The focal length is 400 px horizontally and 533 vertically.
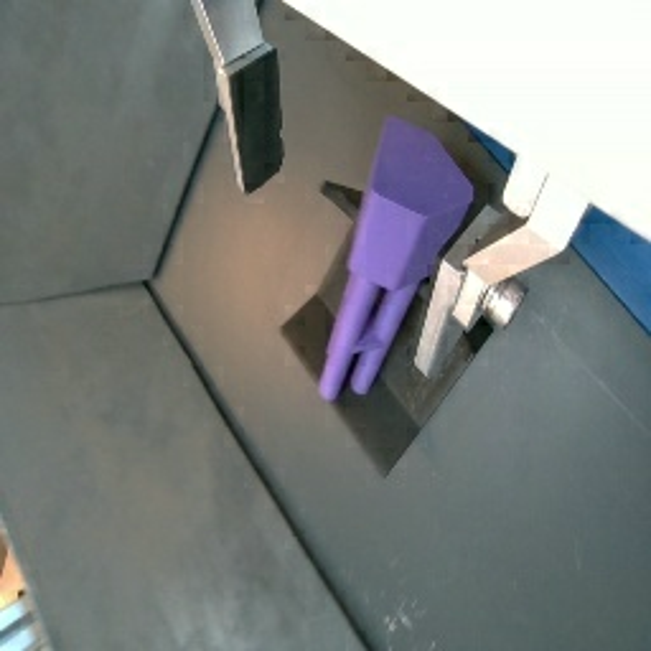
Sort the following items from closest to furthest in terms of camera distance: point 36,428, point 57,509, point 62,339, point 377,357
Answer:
point 377,357
point 57,509
point 36,428
point 62,339

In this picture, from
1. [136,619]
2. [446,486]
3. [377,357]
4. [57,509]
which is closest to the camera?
[377,357]

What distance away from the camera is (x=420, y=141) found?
0.666 ft

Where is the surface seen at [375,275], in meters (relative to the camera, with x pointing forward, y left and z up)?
(0.204, -0.029, 0.019)

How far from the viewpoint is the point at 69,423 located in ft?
1.327

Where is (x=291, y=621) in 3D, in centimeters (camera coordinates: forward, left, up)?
(34.8, 2.4, -19.6)

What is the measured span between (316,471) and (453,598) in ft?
0.444

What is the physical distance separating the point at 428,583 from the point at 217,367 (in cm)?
25.1

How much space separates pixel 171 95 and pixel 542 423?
37.2 centimetres

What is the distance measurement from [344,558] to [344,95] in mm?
299

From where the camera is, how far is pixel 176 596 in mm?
354

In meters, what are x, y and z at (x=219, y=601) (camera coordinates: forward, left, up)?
(0.353, 0.088, -0.186)

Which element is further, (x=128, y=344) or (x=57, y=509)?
(x=128, y=344)

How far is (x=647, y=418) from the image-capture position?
0.775 ft

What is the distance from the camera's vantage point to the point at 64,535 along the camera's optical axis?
0.370m

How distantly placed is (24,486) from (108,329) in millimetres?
139

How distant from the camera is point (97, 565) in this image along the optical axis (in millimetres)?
362

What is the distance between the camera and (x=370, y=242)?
7.57 inches

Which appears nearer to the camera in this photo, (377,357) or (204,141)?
(377,357)

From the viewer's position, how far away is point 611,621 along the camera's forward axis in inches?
10.04

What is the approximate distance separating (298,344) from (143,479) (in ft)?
0.649

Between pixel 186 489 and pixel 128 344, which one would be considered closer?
pixel 186 489

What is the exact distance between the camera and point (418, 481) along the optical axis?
1.032 ft
